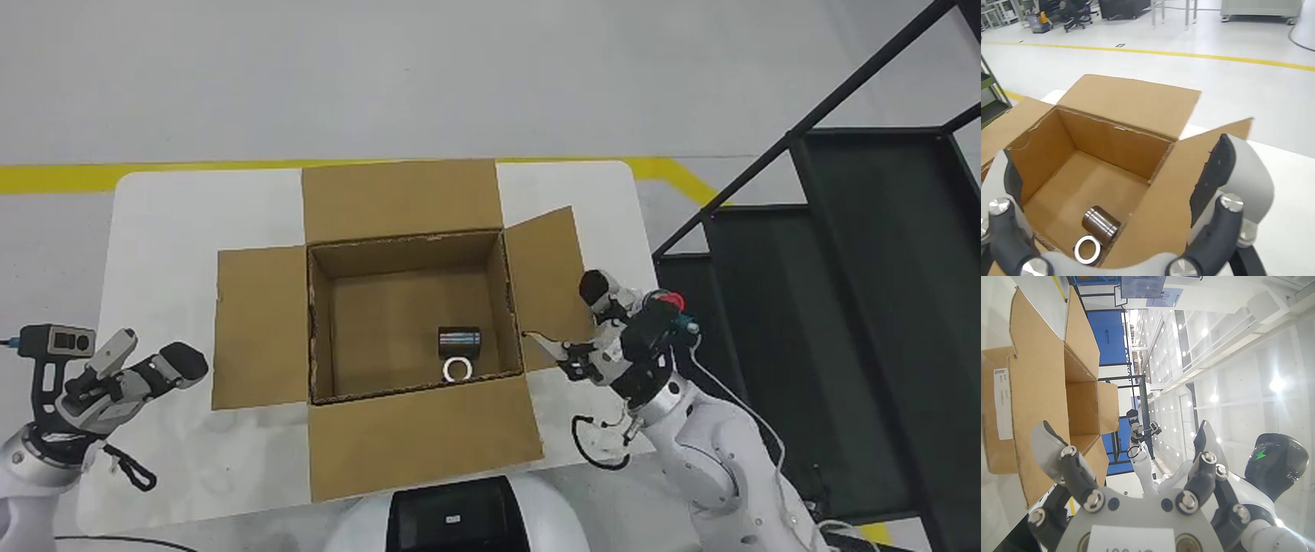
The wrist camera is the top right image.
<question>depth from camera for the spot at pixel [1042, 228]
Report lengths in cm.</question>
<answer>Estimated at 39.1 cm.</answer>
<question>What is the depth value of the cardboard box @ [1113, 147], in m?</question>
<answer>The camera is 0.443 m from the cardboard box @ [1113, 147].</answer>
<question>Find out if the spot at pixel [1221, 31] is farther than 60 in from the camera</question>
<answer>Yes</answer>
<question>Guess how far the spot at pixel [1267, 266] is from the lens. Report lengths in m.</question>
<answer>The spot at pixel [1267, 266] sits about 0.337 m away.</answer>
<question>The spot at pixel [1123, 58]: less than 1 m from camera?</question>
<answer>No</answer>
